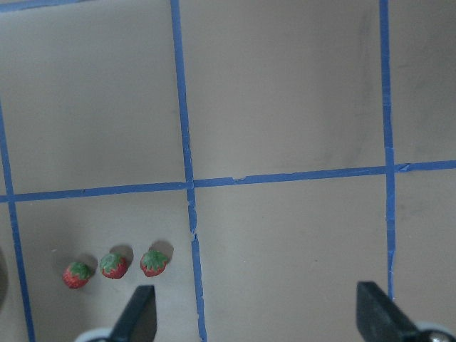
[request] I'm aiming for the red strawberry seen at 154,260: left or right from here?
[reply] left
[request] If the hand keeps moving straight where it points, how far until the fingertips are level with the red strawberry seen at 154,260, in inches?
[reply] around 9.2 in
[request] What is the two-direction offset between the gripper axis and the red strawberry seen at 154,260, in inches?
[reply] 4.1 in left, then 2.9 in down
